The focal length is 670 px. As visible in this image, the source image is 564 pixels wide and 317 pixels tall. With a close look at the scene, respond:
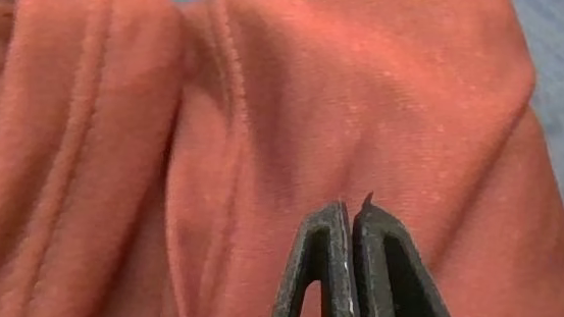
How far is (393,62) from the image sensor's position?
0.709 ft

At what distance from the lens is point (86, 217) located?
17.0 centimetres

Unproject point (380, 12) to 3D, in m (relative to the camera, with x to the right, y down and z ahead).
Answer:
(0.033, -0.048, 0.229)

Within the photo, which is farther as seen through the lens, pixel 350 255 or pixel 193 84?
pixel 193 84

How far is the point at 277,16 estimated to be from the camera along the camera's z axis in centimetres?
23.1

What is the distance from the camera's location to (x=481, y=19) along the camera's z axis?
0.724 ft

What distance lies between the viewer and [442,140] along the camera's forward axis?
0.20m

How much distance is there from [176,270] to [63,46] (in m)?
0.06

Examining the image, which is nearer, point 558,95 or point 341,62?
point 341,62

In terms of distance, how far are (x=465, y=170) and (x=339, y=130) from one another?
1.58 inches

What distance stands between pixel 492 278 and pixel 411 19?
0.288 feet

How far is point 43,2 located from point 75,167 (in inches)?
1.60

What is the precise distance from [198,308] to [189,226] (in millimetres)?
25

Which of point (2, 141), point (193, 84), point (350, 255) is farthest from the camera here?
point (193, 84)

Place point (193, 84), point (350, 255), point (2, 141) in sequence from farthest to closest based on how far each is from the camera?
1. point (193, 84)
2. point (2, 141)
3. point (350, 255)

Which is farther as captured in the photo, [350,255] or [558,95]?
[558,95]

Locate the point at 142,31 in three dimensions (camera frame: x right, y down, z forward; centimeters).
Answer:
(-3.7, -3.3, 18.4)

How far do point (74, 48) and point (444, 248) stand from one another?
0.380 feet

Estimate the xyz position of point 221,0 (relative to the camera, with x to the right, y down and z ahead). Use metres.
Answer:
(-0.021, -0.053, 0.235)

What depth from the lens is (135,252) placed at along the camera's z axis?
0.18 metres

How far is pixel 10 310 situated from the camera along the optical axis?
0.17m

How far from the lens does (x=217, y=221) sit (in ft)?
0.65

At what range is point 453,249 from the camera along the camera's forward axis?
200 mm
